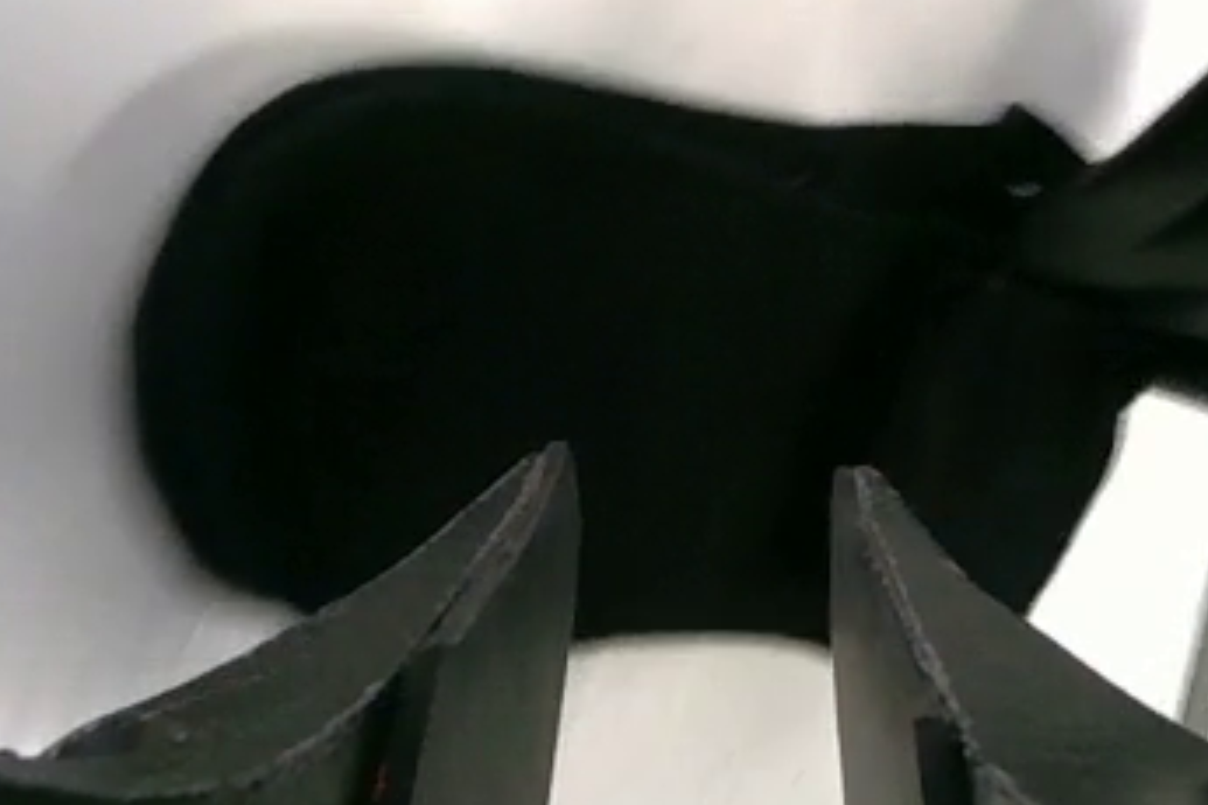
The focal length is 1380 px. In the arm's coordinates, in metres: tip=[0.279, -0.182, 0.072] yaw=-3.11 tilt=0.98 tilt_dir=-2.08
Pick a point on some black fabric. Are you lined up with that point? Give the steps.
Black fabric: pixel (432, 271)
Spot straight below the gripper: (453, 419)
Gap right in the image ≈ -0.003 m
Gap up in the image ≈ 0.022 m
Image right, in the arm's axes = (cos(yaw), sin(yaw)) = (cos(-3.11), sin(-3.11)) = (-1.000, -0.032)
Image up, in the arm's axes = (-sin(yaw), cos(yaw)) = (0.032, -1.000)
Move = gap right × image right + gap up × image up = -0.003 × (-1.000, -0.032) + 0.022 × (0.032, -1.000) = (0.004, -0.022) m
New position = tip + move = (0.279, -0.182) + (0.004, -0.022) = (0.283, -0.204) m
Length of the move = √(0.004² + (-0.022)²) = 0.022 m
Lined up (within 0.02 m)? 0.022 ≥ 0.02, so no
